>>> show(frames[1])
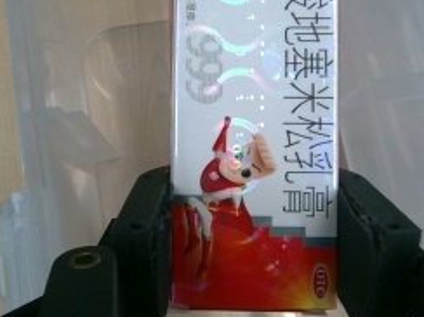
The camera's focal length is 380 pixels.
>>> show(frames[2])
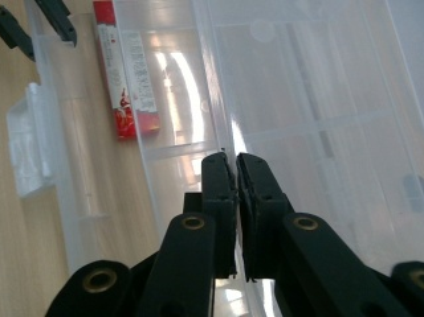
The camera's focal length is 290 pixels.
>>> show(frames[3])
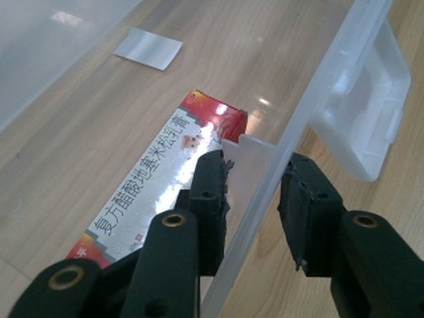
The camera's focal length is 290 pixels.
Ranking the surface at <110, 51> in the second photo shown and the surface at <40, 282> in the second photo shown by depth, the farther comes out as the surface at <110, 51> in the second photo shown.
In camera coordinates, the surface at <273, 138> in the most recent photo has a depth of 0.197 m.
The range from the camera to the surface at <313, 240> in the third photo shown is 0.076 m.
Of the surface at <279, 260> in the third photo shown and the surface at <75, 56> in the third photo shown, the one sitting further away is the surface at <75, 56> in the third photo shown.
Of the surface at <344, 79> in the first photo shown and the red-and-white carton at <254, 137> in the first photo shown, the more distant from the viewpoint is the surface at <344, 79> in the first photo shown.
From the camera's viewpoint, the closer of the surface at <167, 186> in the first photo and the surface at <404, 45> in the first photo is the surface at <167, 186> in the first photo.
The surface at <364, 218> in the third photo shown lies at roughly 0.071 m from the camera.
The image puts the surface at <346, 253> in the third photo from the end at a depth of 0.084 m.
